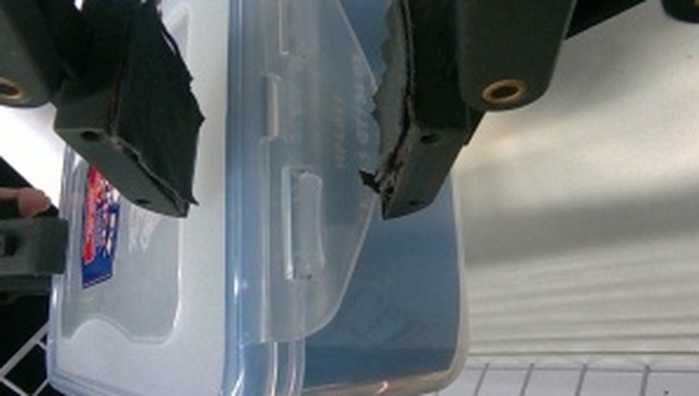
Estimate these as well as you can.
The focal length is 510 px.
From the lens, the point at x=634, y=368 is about 21.0 cm away.
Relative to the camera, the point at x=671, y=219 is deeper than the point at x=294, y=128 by 6.0 cm.
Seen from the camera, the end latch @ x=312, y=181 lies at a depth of 9.6 cm.
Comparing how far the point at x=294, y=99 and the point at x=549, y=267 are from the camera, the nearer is the point at x=294, y=99.
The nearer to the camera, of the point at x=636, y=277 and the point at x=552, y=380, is the point at x=636, y=277.
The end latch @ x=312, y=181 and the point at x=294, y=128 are 1.1 cm apart.
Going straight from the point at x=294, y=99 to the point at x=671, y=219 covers 12.6 cm.
